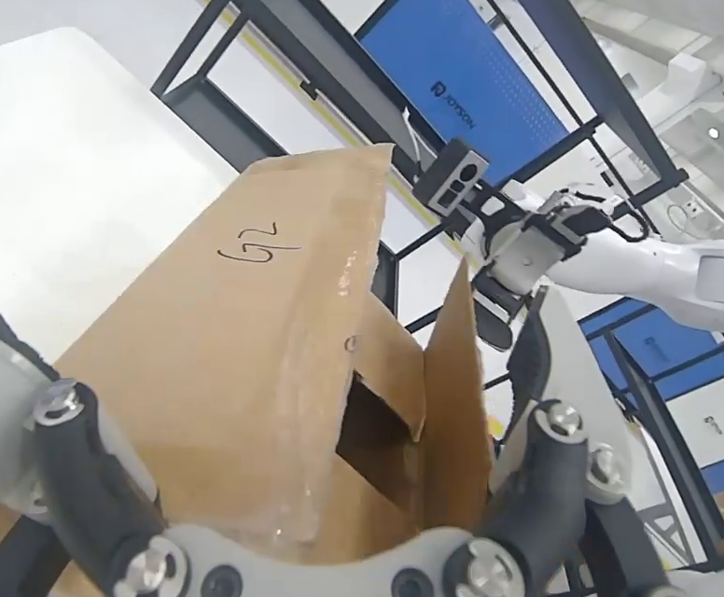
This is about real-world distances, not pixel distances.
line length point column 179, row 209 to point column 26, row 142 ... 6.7 inches
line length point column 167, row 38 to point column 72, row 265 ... 79.2 inches
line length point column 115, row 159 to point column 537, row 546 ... 21.2 inches
